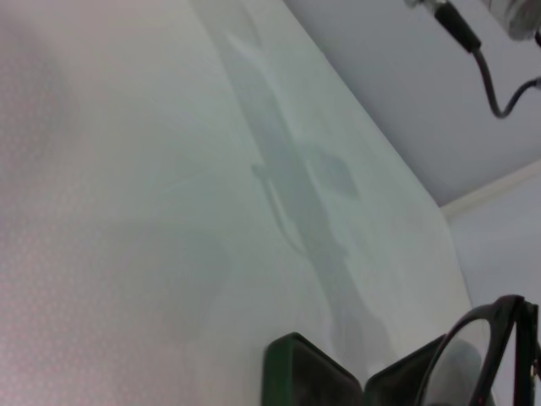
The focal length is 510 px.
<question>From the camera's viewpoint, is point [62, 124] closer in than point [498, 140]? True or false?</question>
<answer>true</answer>
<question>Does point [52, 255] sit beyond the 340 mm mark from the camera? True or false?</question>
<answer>false</answer>
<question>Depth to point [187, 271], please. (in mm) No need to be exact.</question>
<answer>217 mm</answer>
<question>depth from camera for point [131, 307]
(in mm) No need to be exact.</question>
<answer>185 mm</answer>
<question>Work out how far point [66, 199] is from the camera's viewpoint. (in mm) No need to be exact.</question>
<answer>183 mm</answer>
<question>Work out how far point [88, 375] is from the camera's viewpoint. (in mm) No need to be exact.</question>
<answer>160 mm</answer>
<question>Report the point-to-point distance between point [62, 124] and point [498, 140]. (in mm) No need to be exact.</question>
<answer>527 mm</answer>
